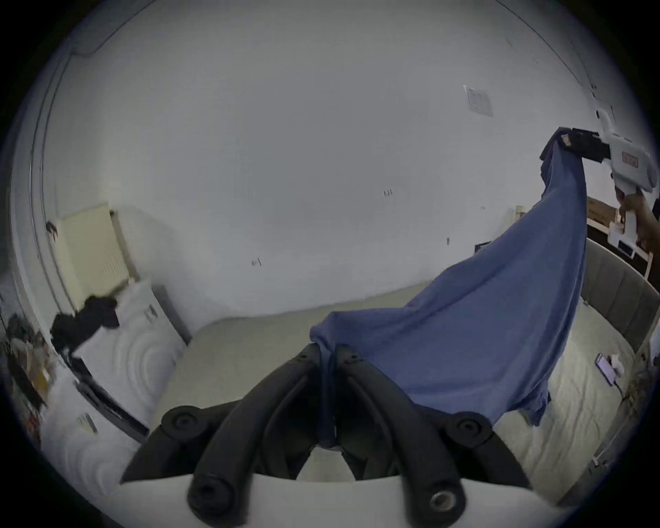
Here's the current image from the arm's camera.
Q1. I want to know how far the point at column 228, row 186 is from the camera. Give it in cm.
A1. 71 centimetres.

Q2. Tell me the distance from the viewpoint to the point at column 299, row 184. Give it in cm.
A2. 75 centimetres.

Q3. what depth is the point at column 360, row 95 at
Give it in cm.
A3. 61 centimetres.

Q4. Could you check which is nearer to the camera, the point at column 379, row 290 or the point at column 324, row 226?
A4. The point at column 324, row 226.

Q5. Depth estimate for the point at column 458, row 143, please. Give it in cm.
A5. 71 centimetres.

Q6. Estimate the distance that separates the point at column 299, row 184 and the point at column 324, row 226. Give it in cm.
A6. 21 centimetres.

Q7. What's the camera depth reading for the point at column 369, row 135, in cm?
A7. 69 centimetres.

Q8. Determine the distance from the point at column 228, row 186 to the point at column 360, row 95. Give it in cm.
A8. 68 centimetres.

